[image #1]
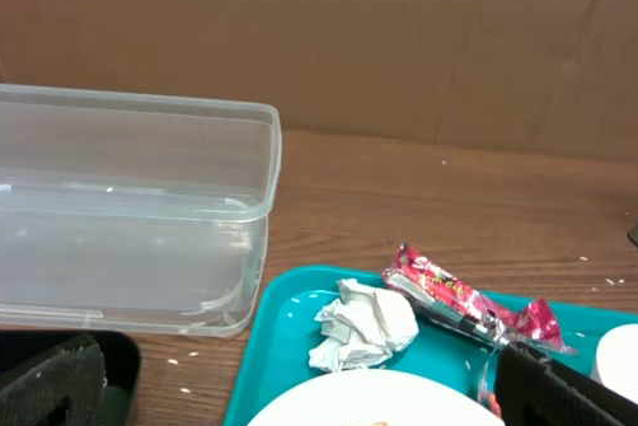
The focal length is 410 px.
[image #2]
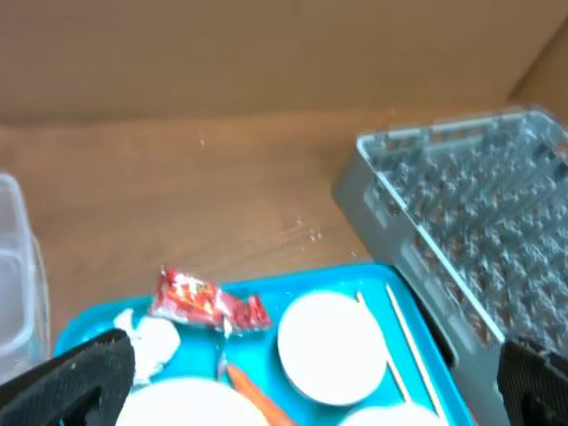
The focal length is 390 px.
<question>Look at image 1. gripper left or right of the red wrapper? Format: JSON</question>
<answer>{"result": "left"}</answer>
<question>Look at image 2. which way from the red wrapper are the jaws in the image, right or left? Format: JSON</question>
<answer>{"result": "right"}</answer>
